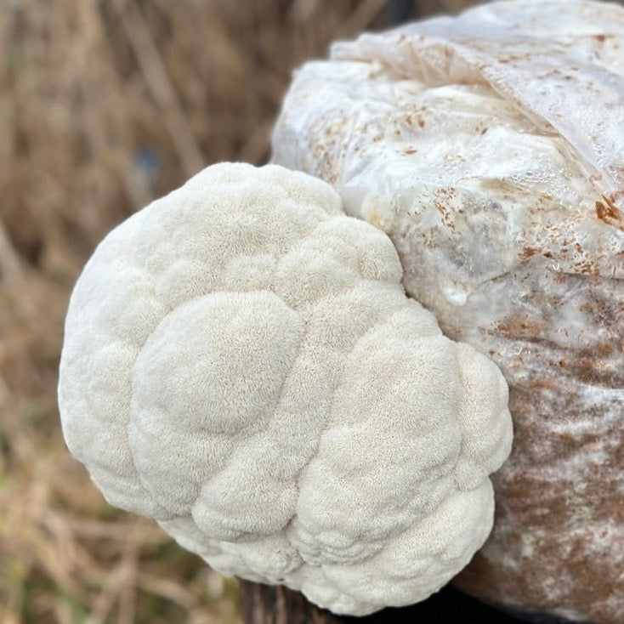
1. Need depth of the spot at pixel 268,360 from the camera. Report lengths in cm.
41.1 cm from the camera.
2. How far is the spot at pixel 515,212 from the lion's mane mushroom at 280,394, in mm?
That's roughly 100 mm.
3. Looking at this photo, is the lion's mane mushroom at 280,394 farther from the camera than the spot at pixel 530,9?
no
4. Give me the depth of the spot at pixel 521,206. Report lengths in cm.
41.6 cm from the camera.
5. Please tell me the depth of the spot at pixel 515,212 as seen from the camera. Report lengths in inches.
I'd say 16.4 in.
